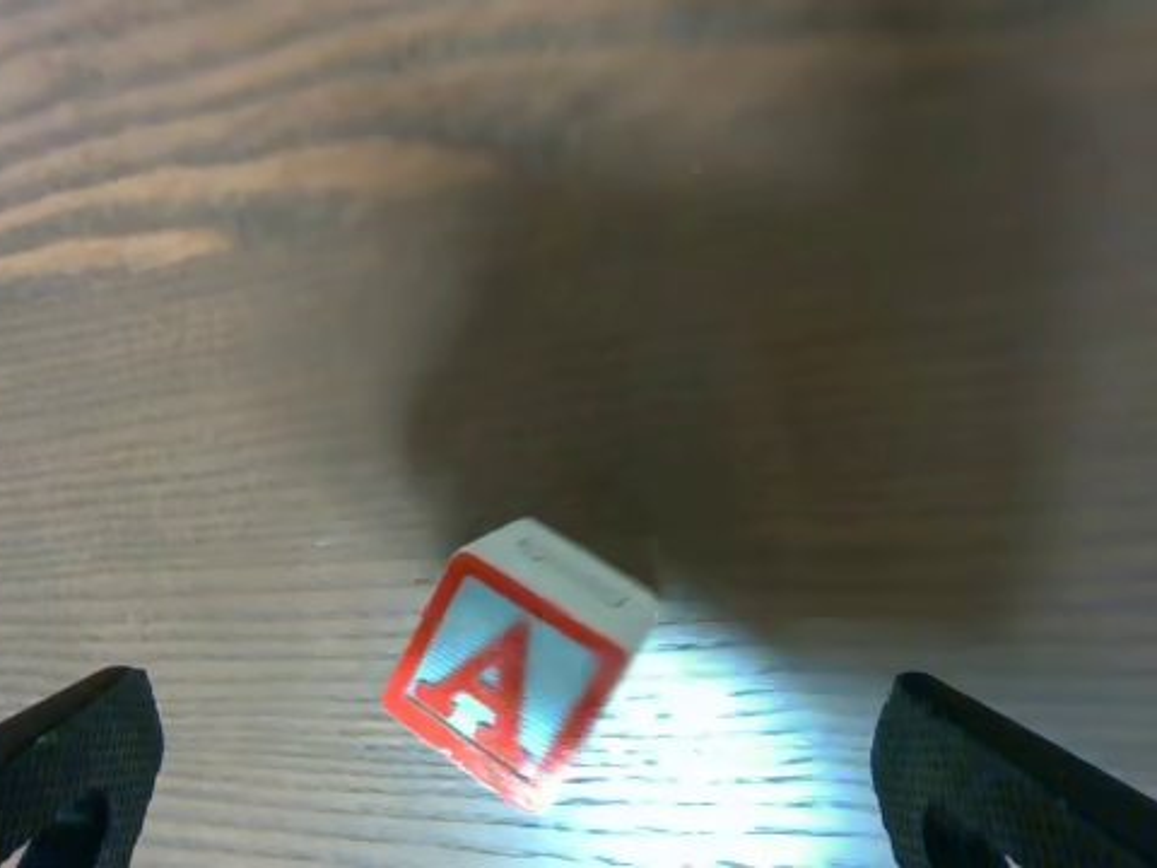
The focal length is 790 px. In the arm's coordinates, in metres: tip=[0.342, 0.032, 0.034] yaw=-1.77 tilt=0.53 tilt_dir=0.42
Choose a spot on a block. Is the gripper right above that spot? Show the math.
Block: at (517, 688)
Spot straight below the gripper: (537, 674)
Offset right in the image ≈ -0.004 m
Offset up in the image ≈ -0.003 m
Image right, in the arm's axes = (cos(yaw), sin(yaw)) = (cos(-1.77), sin(-1.77)) = (-0.198, -0.980)
Image up, in the arm's axes = (-sin(yaw), cos(yaw)) = (0.980, -0.198)
Move = offset right × image right + offset up × image up = -0.004 × (-0.198, -0.980) + (-0.003) × (0.980, -0.198) = (-0.002, 0.005) m
Goal = tip + move = (0.342, 0.032) + (-0.002, 0.005) = (0.340, 0.037) m
Length of the move = √((-0.002)² + 0.005²) = 0.005 m
Lined up (within 0.02 m)? 0.005 < 0.02, so yes
